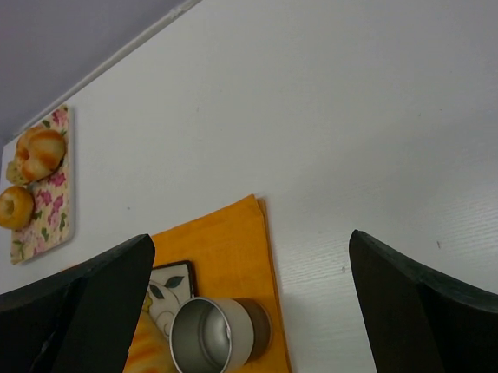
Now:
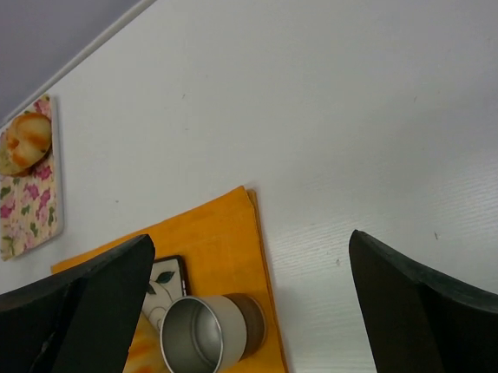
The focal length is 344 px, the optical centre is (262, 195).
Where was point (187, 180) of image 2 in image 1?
[199, 189]
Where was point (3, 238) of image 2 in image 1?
[14, 242]
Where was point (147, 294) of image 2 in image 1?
[155, 298]
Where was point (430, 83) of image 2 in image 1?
[434, 102]
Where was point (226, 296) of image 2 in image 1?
[234, 299]
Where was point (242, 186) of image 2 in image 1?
[252, 195]
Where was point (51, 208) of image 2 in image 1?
[63, 214]
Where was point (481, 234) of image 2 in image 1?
[482, 244]
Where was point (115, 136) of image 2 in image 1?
[130, 146]
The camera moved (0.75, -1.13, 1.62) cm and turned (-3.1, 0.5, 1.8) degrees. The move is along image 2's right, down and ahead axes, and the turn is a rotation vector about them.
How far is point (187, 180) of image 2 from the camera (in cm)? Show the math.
Match in image 1: (199, 189)
Lens distortion: small
Corrected for the turn = (199, 189) rotated by (3.1, -0.5, -1.8) degrees = (195, 172)
Disparity in x = 195 - 187 = 8 px, too small to triangulate
Depth by eye ≈ 45.2 cm
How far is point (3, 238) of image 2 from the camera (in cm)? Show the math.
Match in image 1: (14, 242)
Lens distortion: small
Corrected for the turn = (14, 242) rotated by (3.1, -0.5, -1.8) degrees = (12, 231)
Disparity in x = 12 - 3 = 9 px, too small to triangulate
Depth by eye ≈ 69.7 cm
